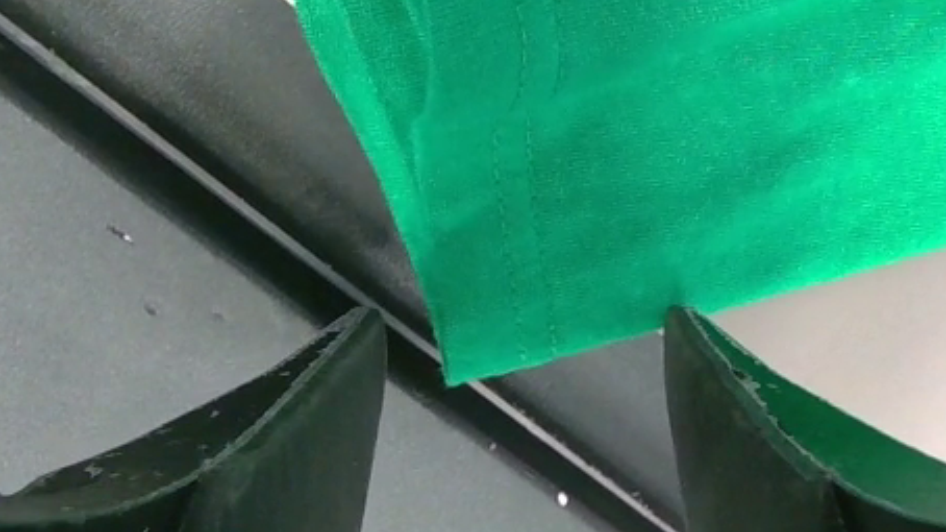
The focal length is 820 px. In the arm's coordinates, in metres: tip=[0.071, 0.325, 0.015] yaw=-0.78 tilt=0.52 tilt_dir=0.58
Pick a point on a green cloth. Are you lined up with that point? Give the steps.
Green cloth: pixel (703, 7)
Where the gripper would land: (523, 324)
Gap right in the image: about 0.025 m
Gap up in the image: about 0.059 m
Image right, in the arm's axes = (cos(yaw), sin(yaw)) = (cos(-0.78), sin(-0.78)) = (0.711, -0.703)
Image up, in the arm's axes = (-sin(yaw), cos(yaw)) = (0.703, 0.711)
Move = gap right * image right + gap up * image up = 0.025 * (0.711, -0.703) + 0.059 * (0.703, 0.711) = (0.059, 0.024) m
Target = tip + move = (0.071, 0.325) + (0.059, 0.024) = (0.130, 0.349) m
Length of the move = sqrt(0.059^2 + 0.024^2) = 0.064 m
Lined up (within 0.02 m)? 0.064 >= 0.02, so no
